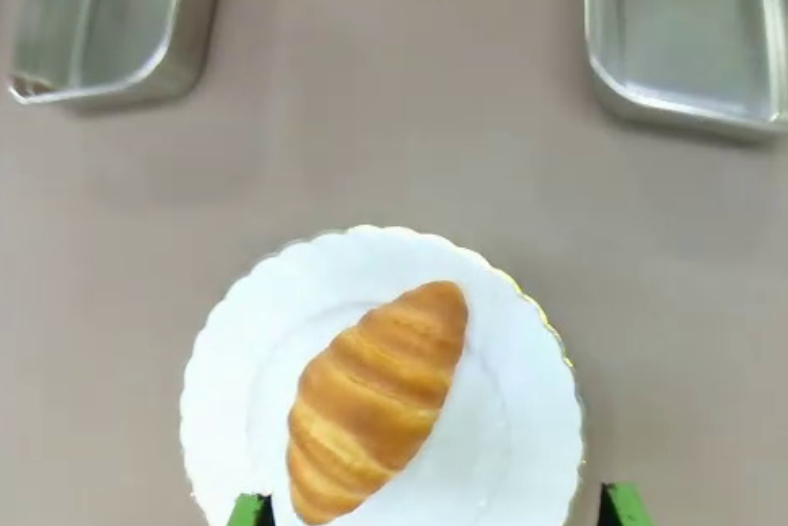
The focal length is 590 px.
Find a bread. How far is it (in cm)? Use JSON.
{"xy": [375, 401], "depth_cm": 26.5}
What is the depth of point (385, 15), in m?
0.293
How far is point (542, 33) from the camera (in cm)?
28.1
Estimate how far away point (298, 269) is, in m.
0.302
